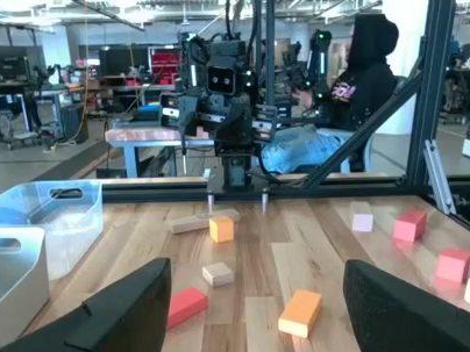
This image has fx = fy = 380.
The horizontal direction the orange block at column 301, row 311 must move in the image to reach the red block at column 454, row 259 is right.
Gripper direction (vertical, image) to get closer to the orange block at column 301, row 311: down.
